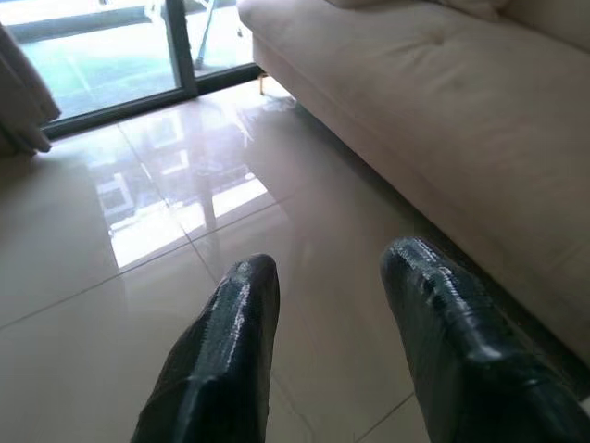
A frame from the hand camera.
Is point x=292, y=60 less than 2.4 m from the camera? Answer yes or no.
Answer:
Yes.
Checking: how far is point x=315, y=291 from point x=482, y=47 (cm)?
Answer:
Approximately 71.4 cm.
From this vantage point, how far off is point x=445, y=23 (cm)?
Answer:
Approximately 96.7 cm.
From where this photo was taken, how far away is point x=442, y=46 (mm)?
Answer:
Approximately 898 mm.
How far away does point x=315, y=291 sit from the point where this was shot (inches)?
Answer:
Approximately 35.9 in.
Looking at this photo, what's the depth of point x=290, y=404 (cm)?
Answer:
Approximately 76.7 cm.
